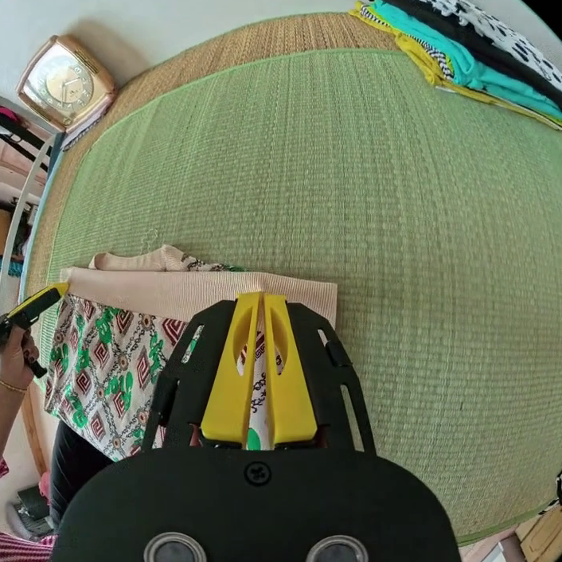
Nearer to camera: the surface at (x=361, y=273), or the surface at (x=154, y=271)?

The surface at (x=361, y=273)

Camera distance of the surface at (x=252, y=167)? (in mm) Roughly is fine.

About 227 millimetres

Is the surface at (x=415, y=422) further back in the scene than the surface at (x=132, y=353)? Write 1 for yes and 0 for no.

0

Estimate the camera's range to the surface at (x=83, y=474). (in mm) Roughly is fine.

About 189 millimetres

depth of the surface at (x=98, y=203)
(in mm) Roughly is fine.

About 312 millimetres

